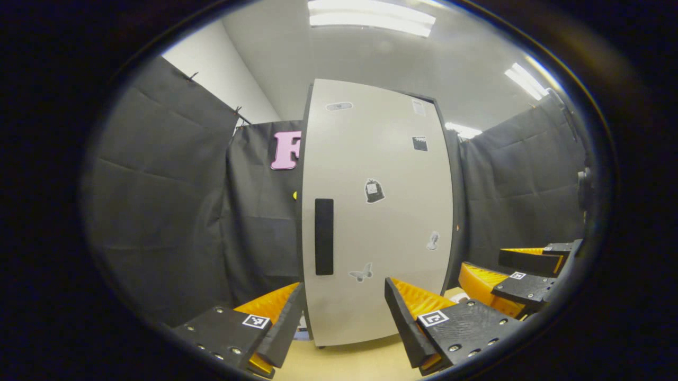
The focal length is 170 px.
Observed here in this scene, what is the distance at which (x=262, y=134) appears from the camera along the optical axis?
1123 mm

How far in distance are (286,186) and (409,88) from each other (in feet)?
7.382

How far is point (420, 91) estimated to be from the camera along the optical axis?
1.824 m

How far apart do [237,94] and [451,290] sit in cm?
286.9

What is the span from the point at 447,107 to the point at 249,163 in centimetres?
289.3

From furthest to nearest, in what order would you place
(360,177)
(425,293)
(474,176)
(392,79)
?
(392,79) > (474,176) > (360,177) > (425,293)

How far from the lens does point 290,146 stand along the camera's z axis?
110.6 cm

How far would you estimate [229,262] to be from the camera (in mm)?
831

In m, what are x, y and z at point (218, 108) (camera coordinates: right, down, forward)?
(-0.852, -0.685, 0.841)

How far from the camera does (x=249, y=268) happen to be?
2.786 ft

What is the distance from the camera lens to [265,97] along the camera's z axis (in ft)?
7.239

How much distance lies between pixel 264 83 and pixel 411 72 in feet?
6.964

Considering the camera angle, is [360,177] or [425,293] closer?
[425,293]

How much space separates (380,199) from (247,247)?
0.909 m

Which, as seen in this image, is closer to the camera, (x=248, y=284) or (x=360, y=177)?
(x=360, y=177)

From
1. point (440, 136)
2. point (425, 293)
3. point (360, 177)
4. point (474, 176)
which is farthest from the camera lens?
point (474, 176)

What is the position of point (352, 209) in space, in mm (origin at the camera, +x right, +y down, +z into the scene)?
(29, 38, 329)

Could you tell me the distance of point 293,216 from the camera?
3.175 ft

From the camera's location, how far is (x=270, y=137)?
1.124 metres

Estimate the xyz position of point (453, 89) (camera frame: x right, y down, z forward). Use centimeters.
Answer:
(164.7, -166.2, 153.8)

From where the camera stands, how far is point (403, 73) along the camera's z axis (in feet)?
5.081

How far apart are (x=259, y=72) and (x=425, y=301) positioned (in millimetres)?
2826

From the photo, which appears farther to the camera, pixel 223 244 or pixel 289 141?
pixel 289 141
